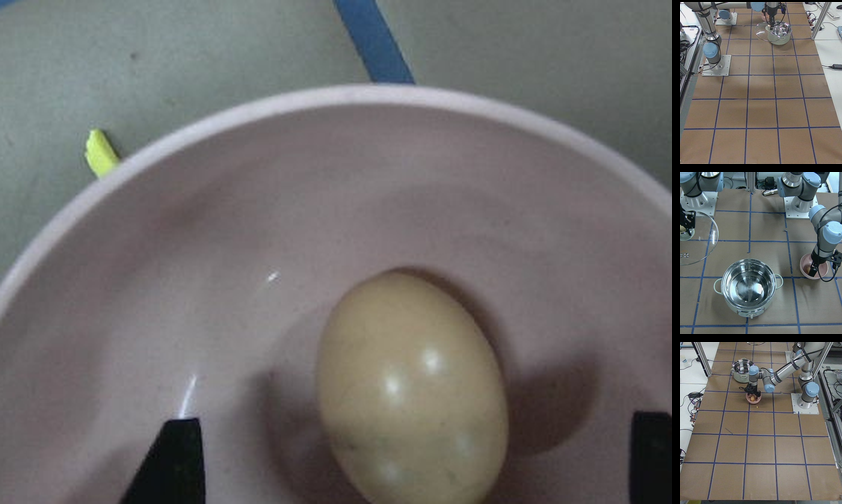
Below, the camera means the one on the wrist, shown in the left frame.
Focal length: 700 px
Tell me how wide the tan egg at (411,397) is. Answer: ~5.4cm
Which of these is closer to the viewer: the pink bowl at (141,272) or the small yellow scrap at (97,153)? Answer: the pink bowl
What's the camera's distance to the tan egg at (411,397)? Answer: ~15.4cm
